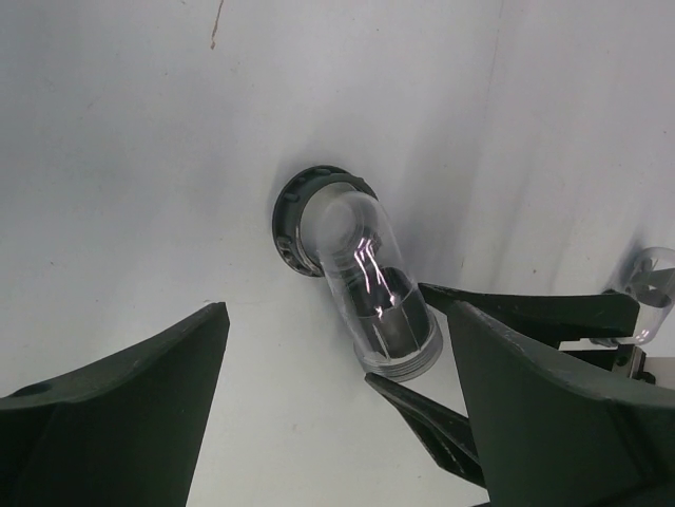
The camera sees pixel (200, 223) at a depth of 209 millimeters.
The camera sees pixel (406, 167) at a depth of 276 millimeters.
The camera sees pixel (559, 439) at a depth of 76 millimeters.
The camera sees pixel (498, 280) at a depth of 359 millimeters.
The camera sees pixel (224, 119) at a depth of 205 millimeters.
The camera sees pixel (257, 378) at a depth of 246 millimeters.
